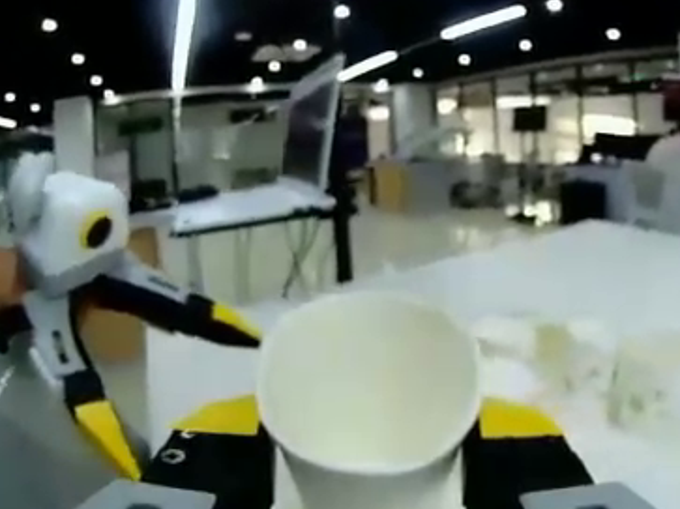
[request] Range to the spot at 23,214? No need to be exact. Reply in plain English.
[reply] The spot at 23,214 has a depth from the camera of 18 centimetres.
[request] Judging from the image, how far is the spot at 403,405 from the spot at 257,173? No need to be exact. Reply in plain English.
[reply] The distance of the spot at 403,405 from the spot at 257,173 is about 598 centimetres.
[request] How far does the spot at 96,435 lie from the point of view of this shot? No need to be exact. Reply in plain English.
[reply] Measured from the camera, the spot at 96,435 is 15 centimetres away.
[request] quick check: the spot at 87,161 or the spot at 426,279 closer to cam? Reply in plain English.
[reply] For the spot at 87,161 versus the spot at 426,279, closer to the camera is the spot at 426,279.
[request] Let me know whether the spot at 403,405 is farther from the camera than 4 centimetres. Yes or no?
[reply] Yes.
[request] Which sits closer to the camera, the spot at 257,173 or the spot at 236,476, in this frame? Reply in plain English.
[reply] The nearer to the camera, of the spot at 257,173 and the spot at 236,476, is the spot at 236,476.
